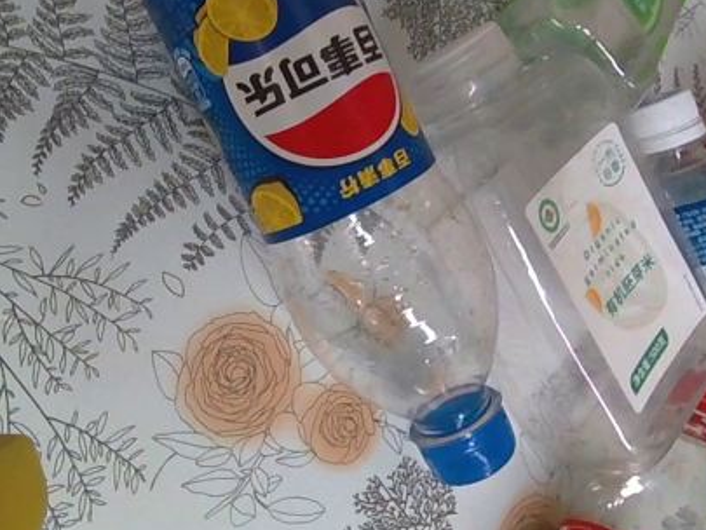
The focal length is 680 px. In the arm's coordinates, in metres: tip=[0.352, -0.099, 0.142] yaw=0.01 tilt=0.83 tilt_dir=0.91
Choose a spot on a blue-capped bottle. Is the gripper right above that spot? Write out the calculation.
Blue-capped bottle: at (309, 93)
Where the gripper would land: (132, 395)
Gap right in the picture ≈ 0.025 m
Gap up in the picture ≈ 0.079 m
Picture right, in the arm's axes = (cos(yaw), sin(yaw)) = (cos(0.01), sin(0.01)) = (1.000, 0.010)
Picture up, in the arm's axes = (-sin(yaw), cos(yaw)) = (-0.010, 1.000)
Move = gap right × picture right + gap up × picture up = 0.025 × (1.000, 0.010) + 0.079 × (-0.010, 1.000) = (0.024, 0.079) m
New position = tip + move = (0.352, -0.099) + (0.024, 0.079) = (0.376, -0.020) m
Distance to move = √(0.024² + 0.079²) = 0.083 m
Lined up (within 0.02 m)? 0.083 ≥ 0.02, so no
